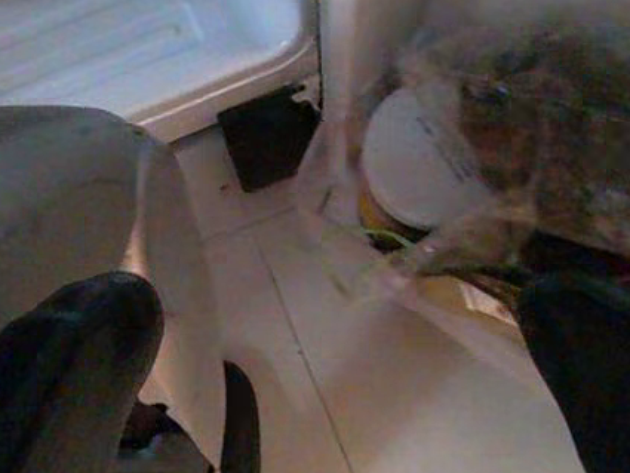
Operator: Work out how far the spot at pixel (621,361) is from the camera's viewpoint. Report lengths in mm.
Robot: roughly 76 mm
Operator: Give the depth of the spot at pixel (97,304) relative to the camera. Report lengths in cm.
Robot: roughly 8.3 cm
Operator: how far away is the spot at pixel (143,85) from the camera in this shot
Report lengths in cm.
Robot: roughly 44.0 cm
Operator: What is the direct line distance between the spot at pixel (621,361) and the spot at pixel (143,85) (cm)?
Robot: roughly 41.9 cm
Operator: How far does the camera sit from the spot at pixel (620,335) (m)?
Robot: roughly 0.076 m
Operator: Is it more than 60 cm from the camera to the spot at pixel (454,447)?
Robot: no
